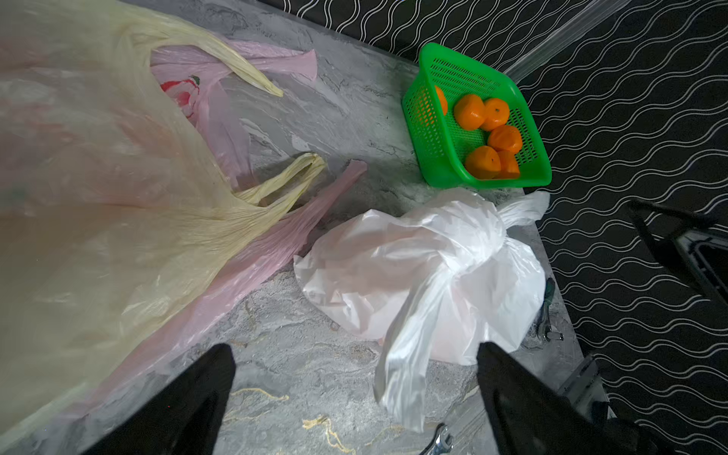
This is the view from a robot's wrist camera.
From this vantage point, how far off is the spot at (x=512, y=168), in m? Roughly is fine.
0.57 metres

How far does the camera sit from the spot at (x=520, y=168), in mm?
636 millimetres

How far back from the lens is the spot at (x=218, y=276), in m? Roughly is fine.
0.24 metres

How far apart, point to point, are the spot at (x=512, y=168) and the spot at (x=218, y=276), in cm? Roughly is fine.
60 centimetres

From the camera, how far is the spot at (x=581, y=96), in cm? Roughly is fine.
65 centimetres

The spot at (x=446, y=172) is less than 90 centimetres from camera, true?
yes

